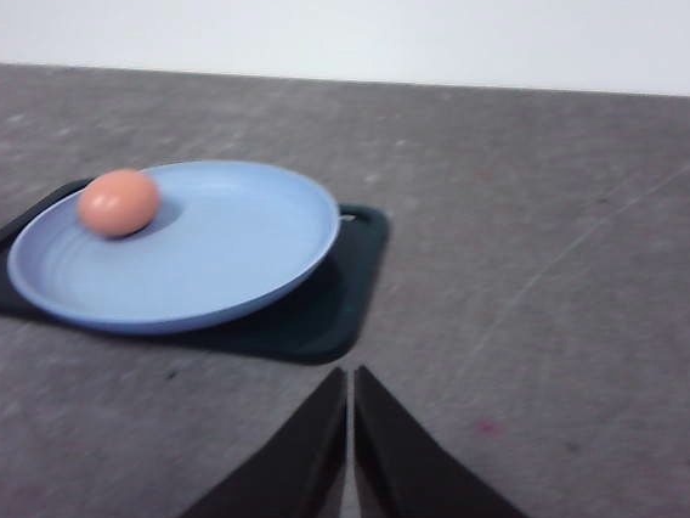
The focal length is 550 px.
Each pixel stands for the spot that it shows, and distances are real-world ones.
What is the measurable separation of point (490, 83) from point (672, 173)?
11.01 inches

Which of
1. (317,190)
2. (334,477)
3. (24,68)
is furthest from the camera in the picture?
(24,68)

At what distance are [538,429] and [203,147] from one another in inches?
16.21

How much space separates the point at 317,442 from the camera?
0.290 feet

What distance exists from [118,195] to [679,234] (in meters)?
0.401

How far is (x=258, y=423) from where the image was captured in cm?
26.5

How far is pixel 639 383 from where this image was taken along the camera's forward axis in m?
0.284

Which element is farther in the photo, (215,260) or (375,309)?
(215,260)

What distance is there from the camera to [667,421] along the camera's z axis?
10.40 inches

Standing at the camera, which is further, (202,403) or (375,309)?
(375,309)

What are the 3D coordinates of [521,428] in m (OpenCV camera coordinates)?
(0.083, 0.080, 0.261)

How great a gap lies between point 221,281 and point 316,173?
0.184m

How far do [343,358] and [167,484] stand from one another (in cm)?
10.7

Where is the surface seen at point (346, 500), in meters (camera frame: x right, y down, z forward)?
(0.001, 0.101, 0.232)

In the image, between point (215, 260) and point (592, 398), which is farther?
point (215, 260)

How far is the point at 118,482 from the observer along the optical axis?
239 mm

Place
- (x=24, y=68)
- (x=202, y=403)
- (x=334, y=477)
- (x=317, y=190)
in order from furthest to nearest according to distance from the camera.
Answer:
(x=24, y=68) > (x=317, y=190) > (x=202, y=403) > (x=334, y=477)

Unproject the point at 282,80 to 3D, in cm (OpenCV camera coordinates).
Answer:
(-8.3, -23.8, 73.1)

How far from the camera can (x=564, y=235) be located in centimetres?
40.4

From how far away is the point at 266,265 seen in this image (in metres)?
0.357

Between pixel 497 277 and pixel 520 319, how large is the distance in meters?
0.042

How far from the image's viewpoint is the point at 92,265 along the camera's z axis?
35.9 centimetres

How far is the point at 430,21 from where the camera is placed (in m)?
0.676
